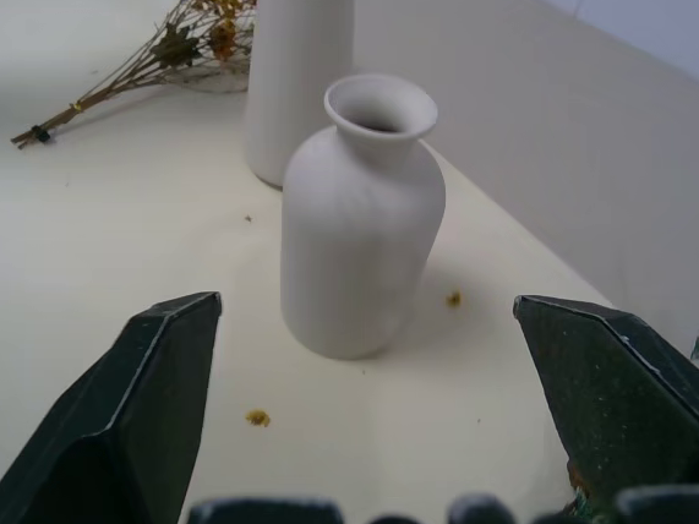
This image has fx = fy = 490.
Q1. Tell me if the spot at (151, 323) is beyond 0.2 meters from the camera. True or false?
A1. False

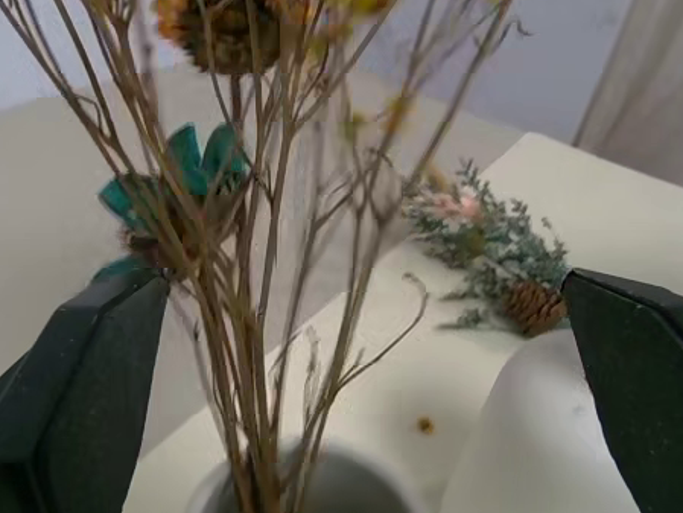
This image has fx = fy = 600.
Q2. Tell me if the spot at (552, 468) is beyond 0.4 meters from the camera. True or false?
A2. False

